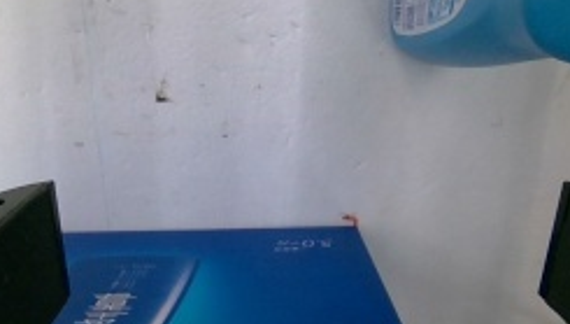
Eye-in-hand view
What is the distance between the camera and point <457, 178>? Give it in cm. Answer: About 31.3 centimetres.
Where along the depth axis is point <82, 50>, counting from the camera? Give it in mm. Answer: It's roughly 287 millimetres from the lens.
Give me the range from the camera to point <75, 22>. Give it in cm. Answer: Point <75, 22> sits about 28.4 centimetres away.
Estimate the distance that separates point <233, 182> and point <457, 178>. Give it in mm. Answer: It's about 136 millimetres.
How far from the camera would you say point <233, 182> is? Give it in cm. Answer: Approximately 30.8 centimetres.
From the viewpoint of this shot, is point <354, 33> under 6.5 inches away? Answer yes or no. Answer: No
